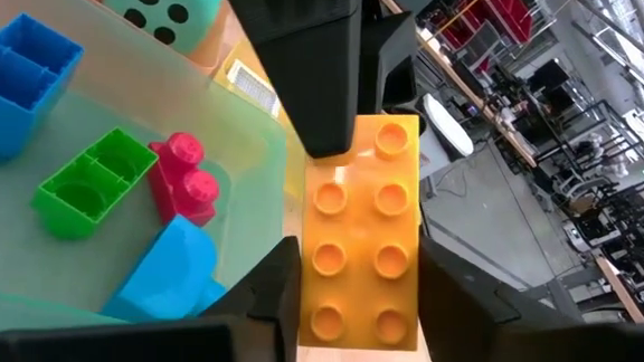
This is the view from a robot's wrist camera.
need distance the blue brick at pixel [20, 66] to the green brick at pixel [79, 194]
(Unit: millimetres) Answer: Around 70 mm, point to point.
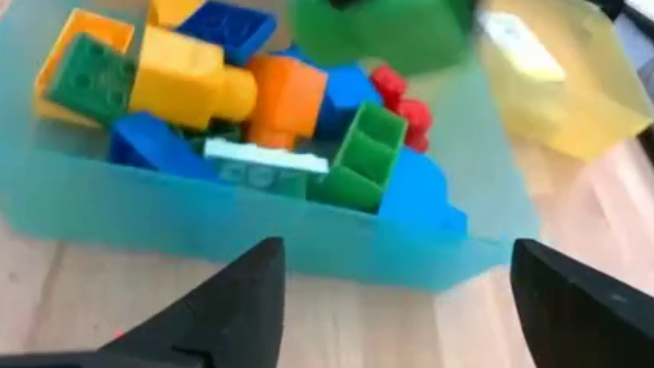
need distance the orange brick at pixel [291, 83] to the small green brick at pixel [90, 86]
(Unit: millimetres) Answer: Around 93 mm, point to point.
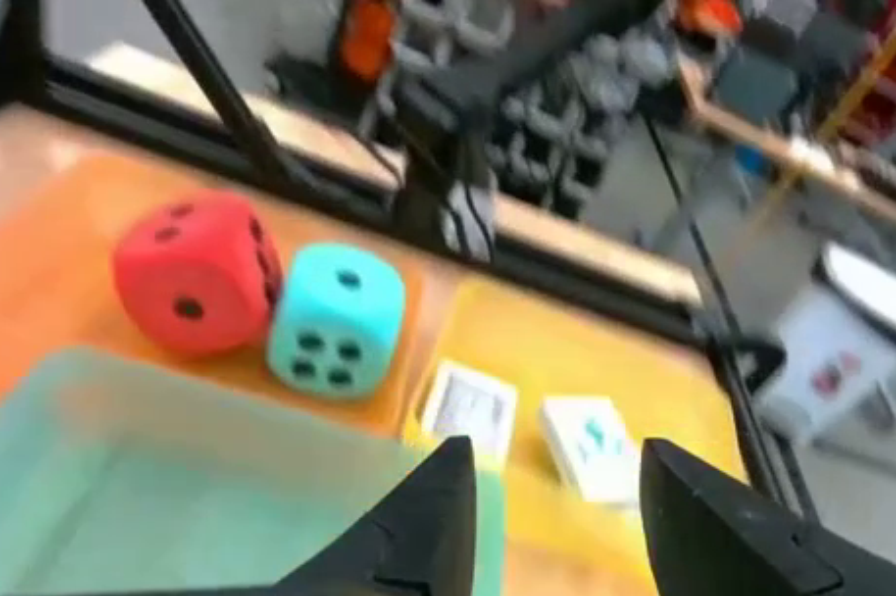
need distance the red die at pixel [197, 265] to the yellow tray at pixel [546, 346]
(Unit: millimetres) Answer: Around 289 mm, point to point.
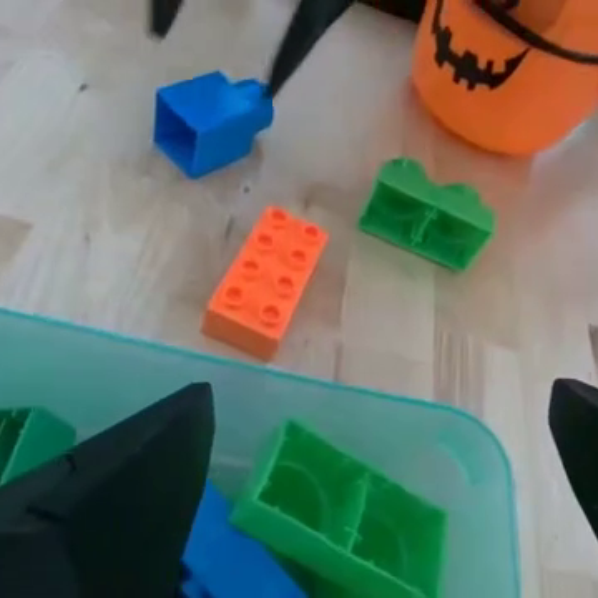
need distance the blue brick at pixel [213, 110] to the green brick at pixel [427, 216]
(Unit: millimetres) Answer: Around 114 mm, point to point.
